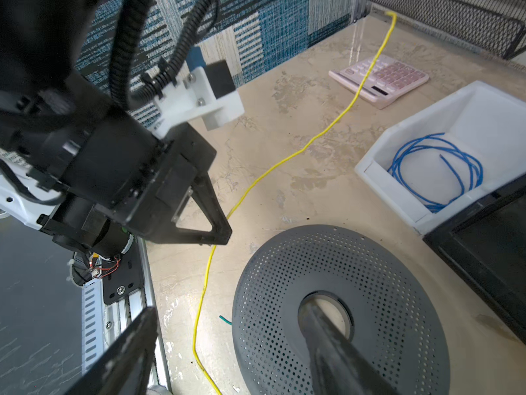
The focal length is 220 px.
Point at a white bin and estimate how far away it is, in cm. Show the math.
Pixel: (491, 122)
Edges: (430, 106), (484, 195)
Span in pixels = √((484 - 430)² + (195 - 106)²) = 104 px
Actual span ≈ 13.2 cm
Distance = focal length × actual span / span in pixels = 220 × 13.2 / 104 = 27.9 cm
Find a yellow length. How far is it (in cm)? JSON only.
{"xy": [241, 199], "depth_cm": 40.6}
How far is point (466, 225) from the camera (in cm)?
25.8
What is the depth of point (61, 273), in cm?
43.1
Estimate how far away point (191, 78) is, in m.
0.170
